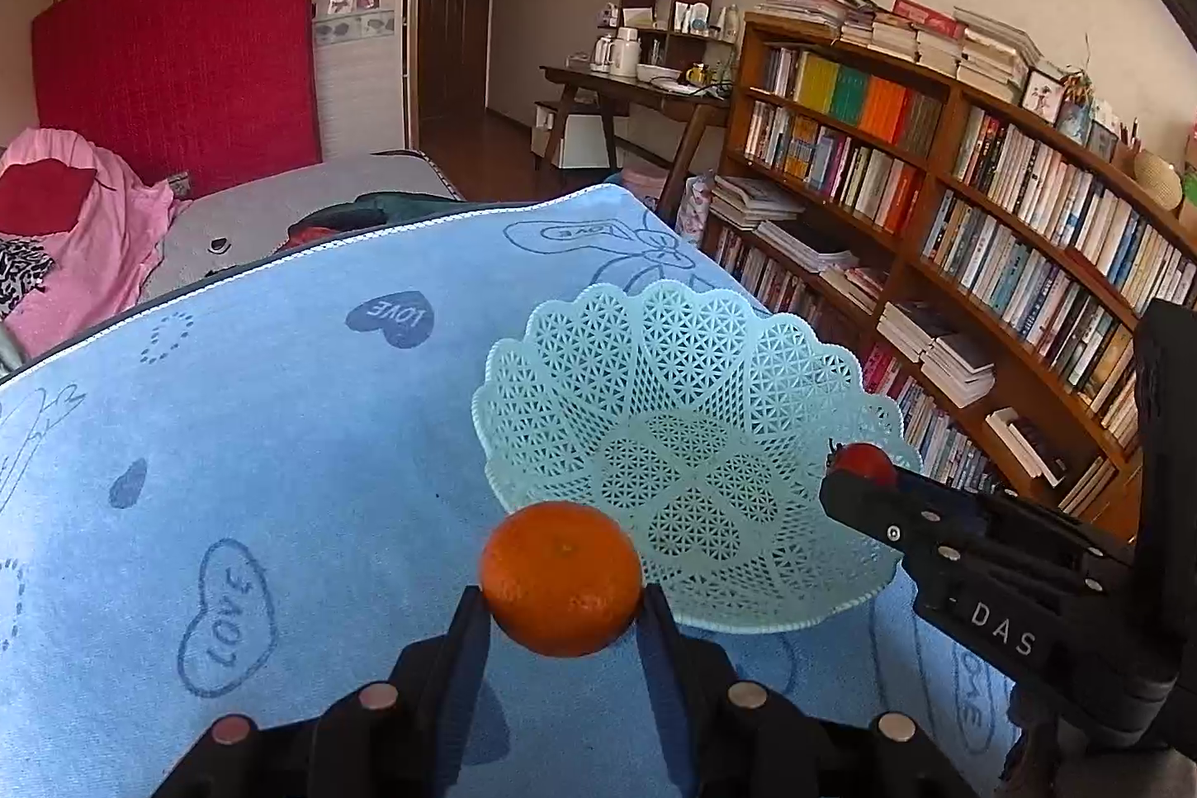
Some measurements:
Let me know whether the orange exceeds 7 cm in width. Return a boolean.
False
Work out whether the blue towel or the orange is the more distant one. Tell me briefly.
The blue towel is further.
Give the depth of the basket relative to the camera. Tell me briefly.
Roughly 27.4 cm from the viewpoint.
